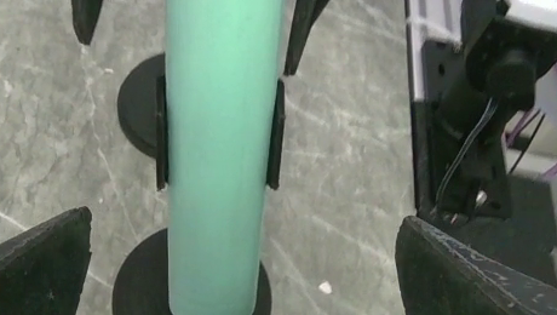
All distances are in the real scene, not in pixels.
How far are pixel (x=22, y=79) and pixel (x=49, y=7) from each other? No need to be exact.
0.09 m
Tell me the distance between pixel (x=50, y=79) and pixel (x=303, y=253). No need to be exact.
0.26 m
Is pixel (x=50, y=79) farther from the camera than pixel (x=194, y=265), or is it the other way around?
Pixel (x=50, y=79)
Give me the range from the camera to pixel (x=303, y=253). No need to be exact.
0.40 m
Is the distance from the camera to pixel (x=49, y=7) greater than the distance to pixel (x=142, y=309)? (yes/no)
Yes
